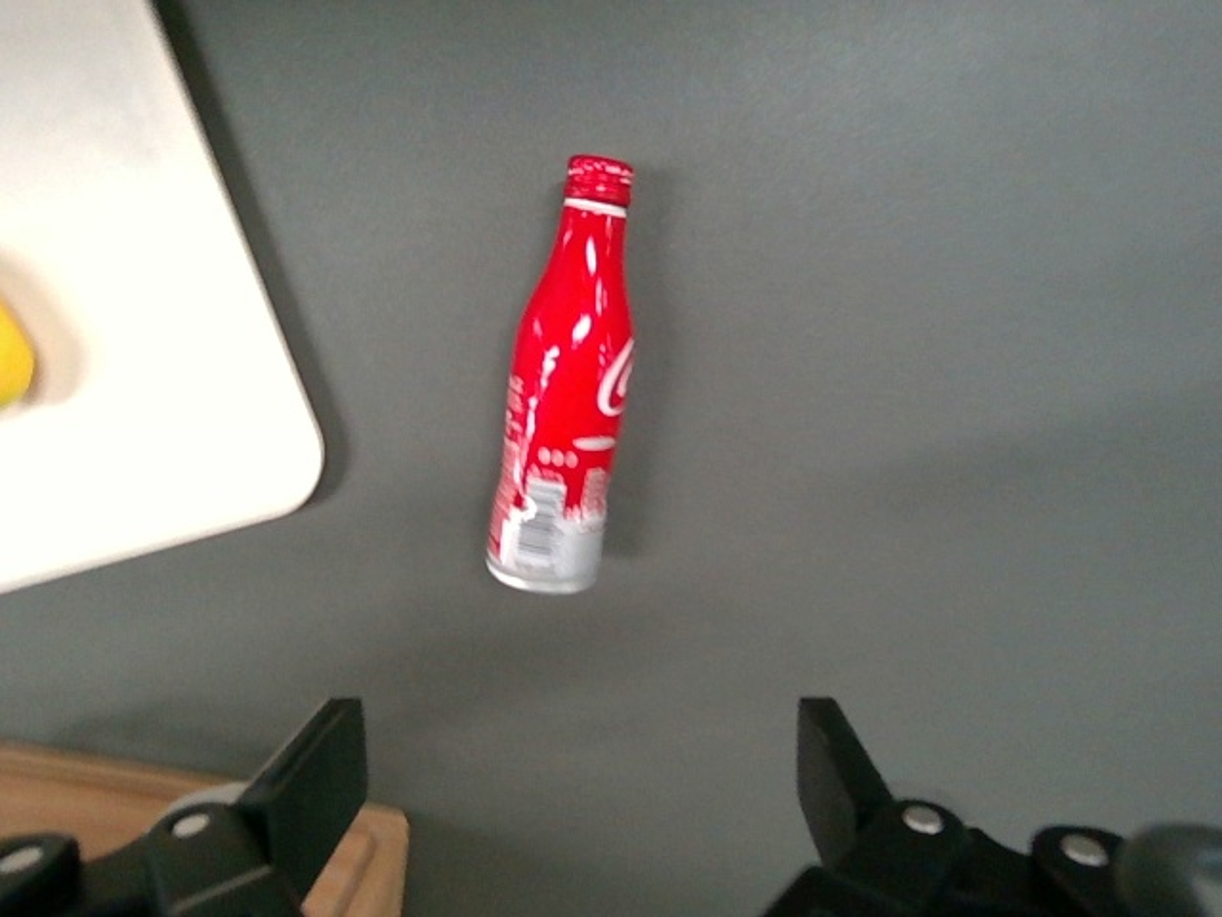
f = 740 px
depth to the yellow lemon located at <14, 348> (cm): 33
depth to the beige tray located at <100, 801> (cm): 39
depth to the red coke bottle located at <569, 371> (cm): 30
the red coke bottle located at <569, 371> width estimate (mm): 49
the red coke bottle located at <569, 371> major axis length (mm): 185
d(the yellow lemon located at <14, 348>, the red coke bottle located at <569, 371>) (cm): 26
